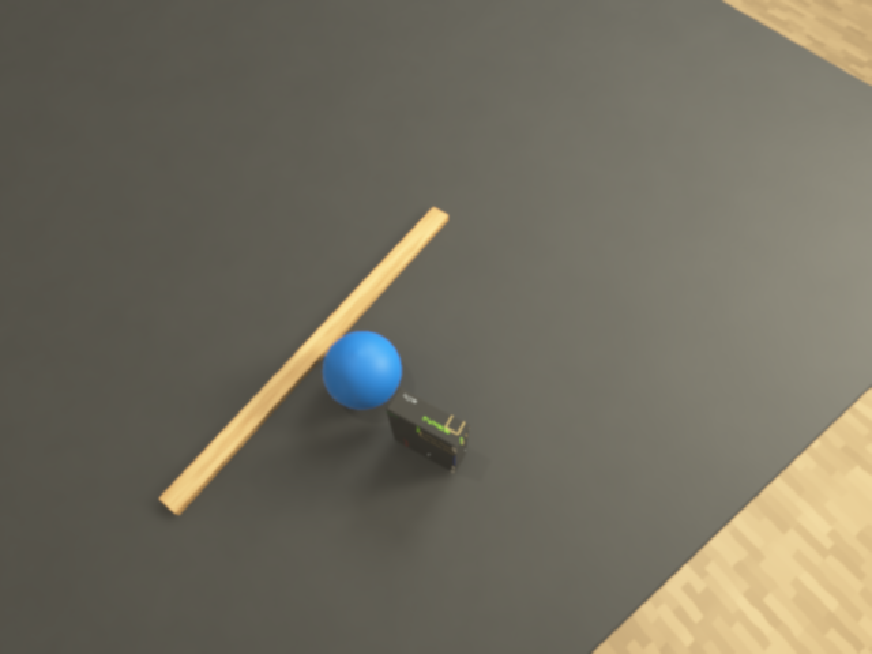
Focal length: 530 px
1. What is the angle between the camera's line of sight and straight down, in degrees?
about 29°
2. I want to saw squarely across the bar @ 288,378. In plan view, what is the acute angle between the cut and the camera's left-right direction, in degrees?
about 38°
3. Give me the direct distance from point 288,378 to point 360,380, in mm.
about 74 millimeters
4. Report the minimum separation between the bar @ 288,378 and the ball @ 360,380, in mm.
about 20 millimeters
